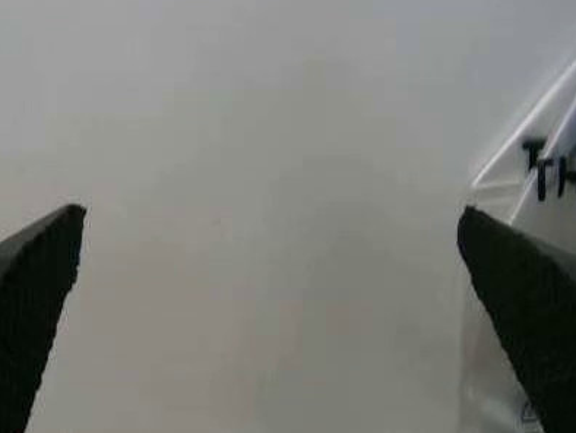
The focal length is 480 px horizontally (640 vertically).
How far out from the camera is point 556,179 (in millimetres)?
454

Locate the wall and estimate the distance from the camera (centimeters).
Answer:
[271, 226], 50.5 centimeters

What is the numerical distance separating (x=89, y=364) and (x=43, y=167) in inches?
7.27

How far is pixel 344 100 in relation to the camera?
477mm

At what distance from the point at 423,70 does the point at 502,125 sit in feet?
0.276

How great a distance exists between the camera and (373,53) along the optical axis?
1.534ft

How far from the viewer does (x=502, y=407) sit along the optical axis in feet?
1.725

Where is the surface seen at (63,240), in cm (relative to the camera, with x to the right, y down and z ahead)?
(-5.5, 0.4, 11.0)

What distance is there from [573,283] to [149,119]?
0.448 m

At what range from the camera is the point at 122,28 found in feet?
1.537

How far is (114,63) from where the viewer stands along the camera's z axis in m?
0.475

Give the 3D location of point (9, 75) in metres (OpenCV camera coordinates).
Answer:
(-0.301, -0.115, 0.481)

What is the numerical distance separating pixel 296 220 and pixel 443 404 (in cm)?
22.1

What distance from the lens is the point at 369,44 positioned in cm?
46.6

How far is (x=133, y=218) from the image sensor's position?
0.508m
